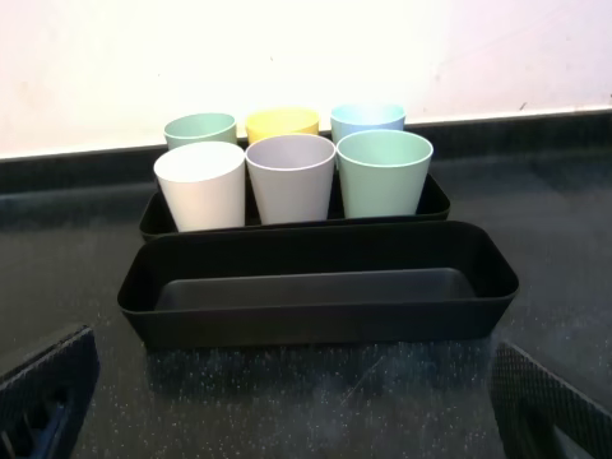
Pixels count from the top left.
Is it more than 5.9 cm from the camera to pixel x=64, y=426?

Yes

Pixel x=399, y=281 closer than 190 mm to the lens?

No

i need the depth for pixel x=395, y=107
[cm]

Roughly 43.5 cm

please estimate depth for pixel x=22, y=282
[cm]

Roughly 35.1 cm

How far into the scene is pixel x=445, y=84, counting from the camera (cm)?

Roughly 48.5 cm

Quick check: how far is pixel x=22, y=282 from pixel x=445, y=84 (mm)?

Roughly 485 mm

